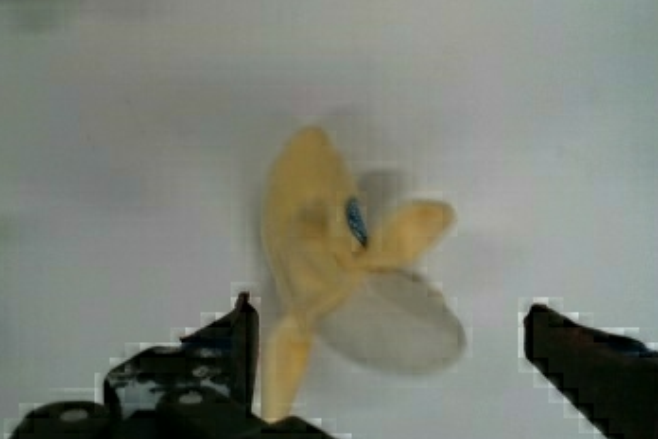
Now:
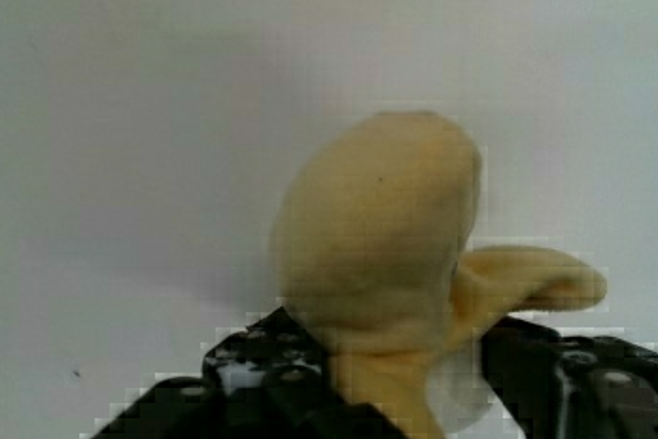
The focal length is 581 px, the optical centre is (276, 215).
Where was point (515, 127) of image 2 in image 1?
[454, 123]
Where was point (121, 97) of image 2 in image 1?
[197, 127]
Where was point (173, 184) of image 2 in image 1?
[236, 181]
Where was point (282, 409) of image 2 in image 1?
on the gripper
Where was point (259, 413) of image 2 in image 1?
on the gripper
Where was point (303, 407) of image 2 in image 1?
on the gripper
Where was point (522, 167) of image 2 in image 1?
[461, 149]
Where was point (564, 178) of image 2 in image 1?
[489, 154]
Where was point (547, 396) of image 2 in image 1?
on the gripper
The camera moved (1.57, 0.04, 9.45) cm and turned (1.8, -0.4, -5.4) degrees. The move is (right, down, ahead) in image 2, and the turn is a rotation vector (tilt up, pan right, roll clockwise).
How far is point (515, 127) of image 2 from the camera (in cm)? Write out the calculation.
In image 1: (454, 123)
Lens distortion: small
With the camera's turn undone = (454, 123) rotated by (-1.8, 0.4, 5.4) degrees = (465, 159)
Shift in x = 465 − 515 = -50 px
Pixels from centre = 465 − 276 = 189 px
Depth = (focal length × move right − pixels from centre × move ahead) / shift = (581 × 1.57 − 189 × 9.45) / (-50) = (912.17 − 1786.05) / (-50) = -873.88 / (-50) = 17.5 cm
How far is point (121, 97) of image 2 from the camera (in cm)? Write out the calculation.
In image 1: (197, 127)
Lens distortion: small
With the camera's turn undone = (197, 127) rotated by (-1.8, 0.4, 5.4) degrees = (209, 139)
Shift in x = 209 − 121 = 88 px
Pixels from centre = 209 − 276 = -67 px
Depth = (focal length × move right − pixels from centre × move ahead) / shift = (581 × 1.57 − (-67) × 9.45) / 88 = (912.17 − (-633.15)) / 88 = 1545.32 / 88 = 17.6 cm
